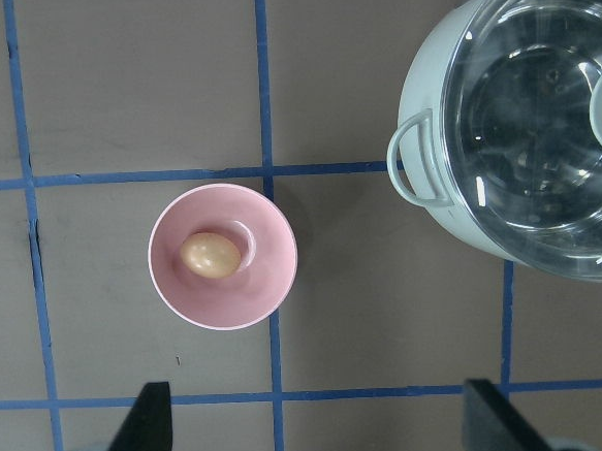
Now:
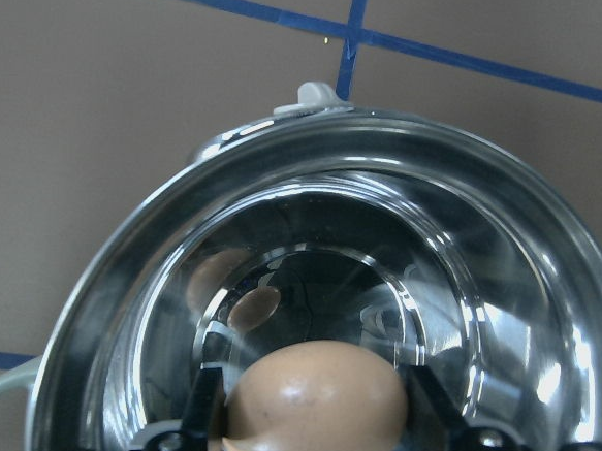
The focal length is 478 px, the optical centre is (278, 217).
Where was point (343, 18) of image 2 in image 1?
out of view
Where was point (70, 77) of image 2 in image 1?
out of view
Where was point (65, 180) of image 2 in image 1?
[374, 55]
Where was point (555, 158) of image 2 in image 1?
out of view
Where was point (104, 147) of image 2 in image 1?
[391, 31]
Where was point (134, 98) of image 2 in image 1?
out of view
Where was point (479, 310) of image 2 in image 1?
out of view
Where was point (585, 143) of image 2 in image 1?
out of view
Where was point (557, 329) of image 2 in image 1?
out of view
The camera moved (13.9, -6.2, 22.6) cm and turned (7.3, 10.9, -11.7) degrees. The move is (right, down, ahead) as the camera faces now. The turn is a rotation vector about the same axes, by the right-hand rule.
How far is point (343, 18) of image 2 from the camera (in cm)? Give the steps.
Same point in image 1: out of view, so can't triangulate
Estimated depth ≈ 27.5 cm
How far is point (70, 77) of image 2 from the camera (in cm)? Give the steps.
Same point in image 1: out of view, so can't triangulate
Estimated depth ≈ 25.3 cm
